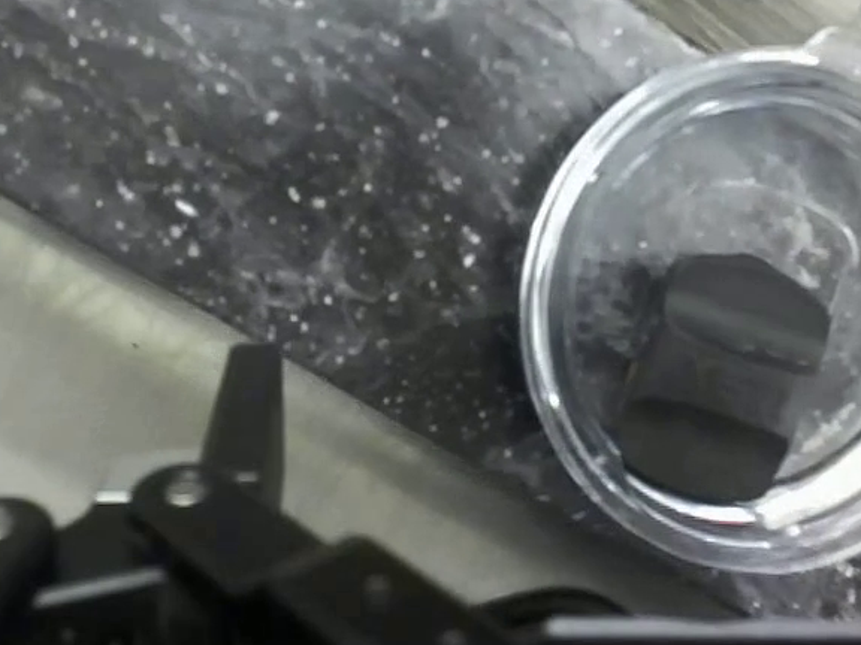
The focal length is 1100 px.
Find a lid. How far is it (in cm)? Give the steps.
Pixel: (779, 154)
Edge pixels: (708, 59), (827, 562)
Span in pixels = sqrt((827 - 708)^2 + (562 - 59)^2) = 517 px
True span: about 8.7 cm
Depth = focal length * true span / span in pixels = 1100 * 8.7 / 517 = 18.5 cm
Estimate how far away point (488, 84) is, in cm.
18.9
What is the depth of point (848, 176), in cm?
19.8
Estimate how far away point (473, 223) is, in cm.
18.9
